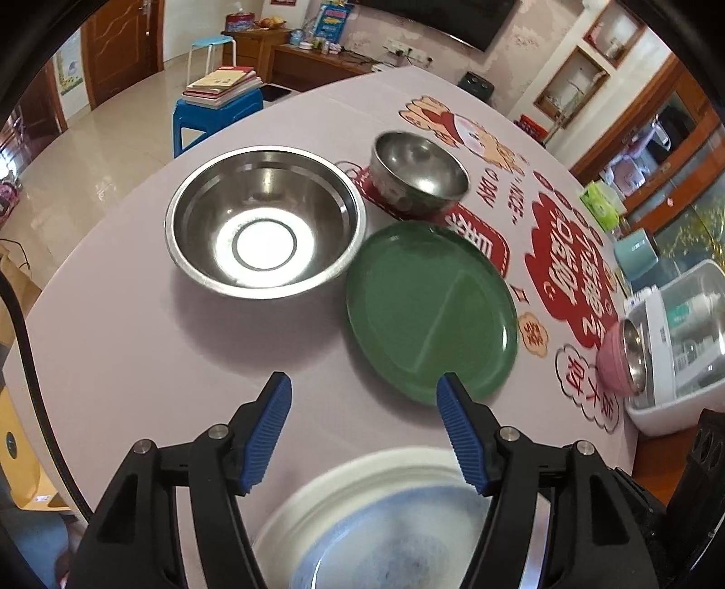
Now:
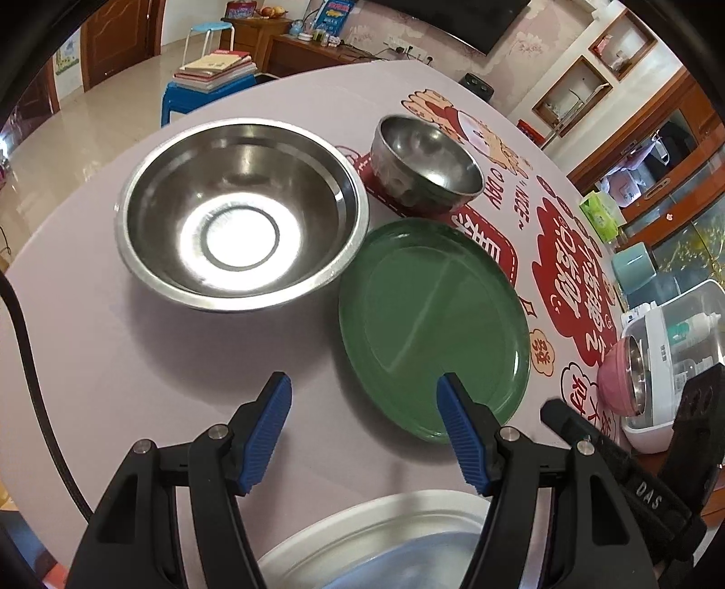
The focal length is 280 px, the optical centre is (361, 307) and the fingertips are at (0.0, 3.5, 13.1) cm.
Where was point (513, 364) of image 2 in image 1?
[502, 343]
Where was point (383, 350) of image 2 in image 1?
[383, 331]
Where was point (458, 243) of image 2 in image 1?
[450, 241]
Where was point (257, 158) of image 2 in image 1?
[274, 179]
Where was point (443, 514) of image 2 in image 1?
[439, 470]
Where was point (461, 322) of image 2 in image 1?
[453, 308]
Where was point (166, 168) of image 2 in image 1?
[201, 189]
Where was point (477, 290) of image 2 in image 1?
[467, 282]
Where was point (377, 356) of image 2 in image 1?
[379, 336]
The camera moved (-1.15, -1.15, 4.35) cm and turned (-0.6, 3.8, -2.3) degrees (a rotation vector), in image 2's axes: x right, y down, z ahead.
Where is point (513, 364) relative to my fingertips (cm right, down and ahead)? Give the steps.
In image 1: (502, 343)
Lens distortion: too large to triangulate
Estimated depth: about 21.0 cm
Right of the camera: about 13.0 cm
Down from the camera: about 4.8 cm
From the fingertips = (right, down, depth) - fingertips = (13.0, 4.8, 21.0) - (0.0, 3.5, 13.1) = (13.0, 1.3, 7.9) cm
Is that point where the fingertips would close? no
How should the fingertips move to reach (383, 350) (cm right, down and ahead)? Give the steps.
In image 1: (383, 331)
Lens distortion: small
Without the rotation = (383, 331) rotated by (0.6, -3.8, 2.3) degrees = (363, 328)
Shift in y = 328 - 350 = -22 px
Pixels from centre = 328 - 307 = 21 px
Depth = (focal length * move down - pixels from centre * move ahead) / shift = (280 * (-1.15) - 21 * 4.35) / (-22) = (-322 - 91.35) / (-22) = -413.35 / (-22) = 18.8 cm
Right of the camera = (x - centre x) * depth / focal length = (383 - 361) * 18.8 / 280 = 1.5 cm
Down from the camera = (y - centre y) * depth / focal length = (350 - 307) * 18.8 / 280 = 2.9 cm
From the fingertips = (right, down, depth) - fingertips = (1.5, 2.9, 18.8) - (0.0, 3.5, 13.1) = (1.5, -0.6, 5.7) cm
Is that point where the fingertips would close? no
